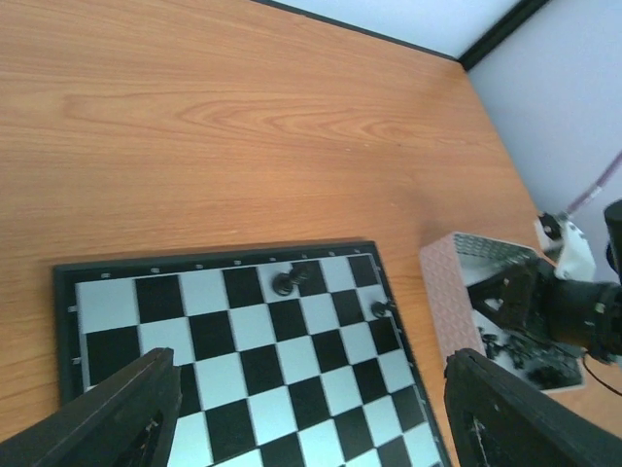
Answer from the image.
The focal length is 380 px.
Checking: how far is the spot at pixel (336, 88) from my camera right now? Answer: 19.8 inches or so.
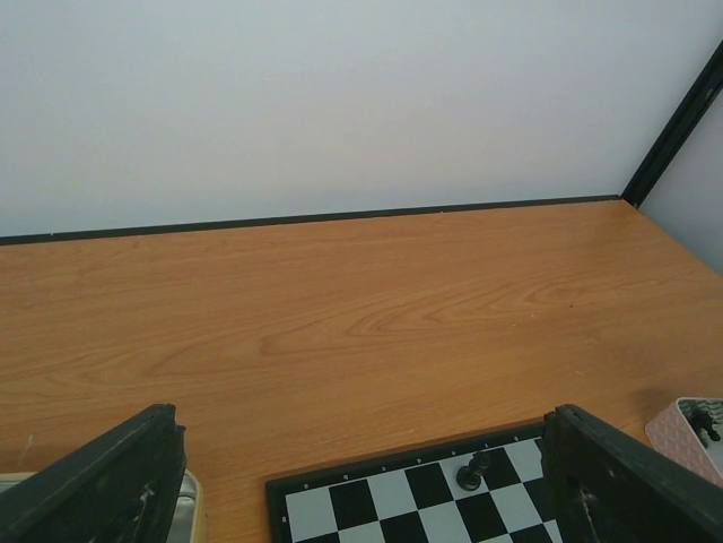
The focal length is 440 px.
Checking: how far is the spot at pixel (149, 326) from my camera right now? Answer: 17.6 inches or so.
